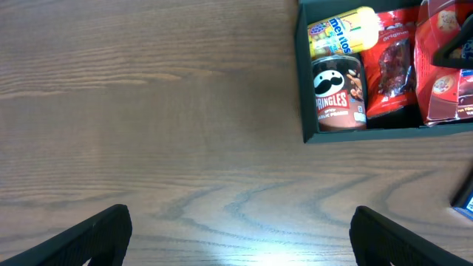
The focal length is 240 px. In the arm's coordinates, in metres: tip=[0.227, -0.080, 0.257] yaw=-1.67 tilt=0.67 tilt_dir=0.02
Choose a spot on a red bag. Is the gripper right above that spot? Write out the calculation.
Red bag: at (388, 61)
Going straight down, the gripper lands at: (254, 193)
Error right in the image ≈ 0.192 m
Error up in the image ≈ 0.183 m
Image right, in the arm's axes = (cos(yaw), sin(yaw)) = (cos(-1.67), sin(-1.67)) = (-0.099, -0.995)
Image up, in the arm's axes = (-sin(yaw), cos(yaw)) = (0.995, -0.099)
Move = error right × image right + error up × image up = 0.192 × (-0.099, -0.995) + 0.183 × (0.995, -0.099) = (0.163, -0.209) m
Goal = tip + move = (0.227, -0.080) + (0.163, -0.209) = (0.390, -0.289) m
Distance to move = √(0.163² + (-0.209)²) = 0.265 m
Lined up (within 0.02 m)? 0.265 ≥ 0.02, so no
